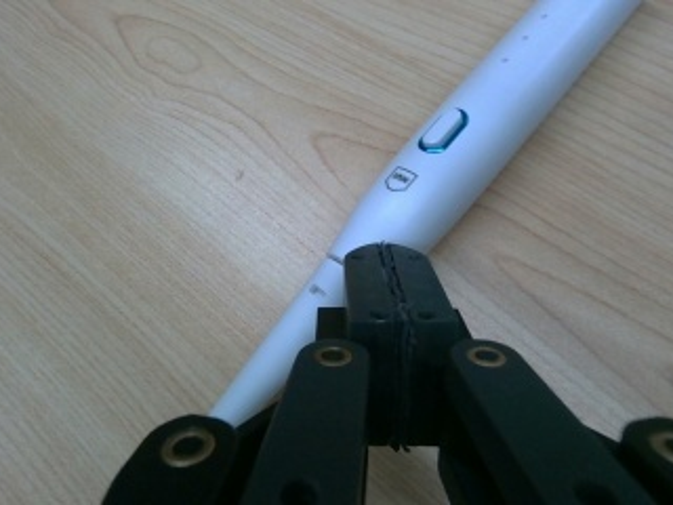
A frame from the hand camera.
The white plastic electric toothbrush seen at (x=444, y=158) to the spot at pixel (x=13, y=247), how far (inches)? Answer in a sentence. The direct distance between the white plastic electric toothbrush seen at (x=444, y=158) and the spot at pixel (x=13, y=247) works out to 5.2 inches.
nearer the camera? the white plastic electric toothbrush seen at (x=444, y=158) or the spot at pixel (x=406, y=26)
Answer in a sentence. Measured from the camera, the closer of the white plastic electric toothbrush seen at (x=444, y=158) and the spot at pixel (x=406, y=26) is the white plastic electric toothbrush seen at (x=444, y=158).
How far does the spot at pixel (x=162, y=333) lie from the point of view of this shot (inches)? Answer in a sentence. In camera coordinates, the spot at pixel (x=162, y=333) has a depth of 5.0 inches.
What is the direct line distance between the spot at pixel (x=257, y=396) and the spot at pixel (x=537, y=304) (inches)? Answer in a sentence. Going straight from the spot at pixel (x=257, y=396) to the spot at pixel (x=537, y=304) covers 3.0 inches.
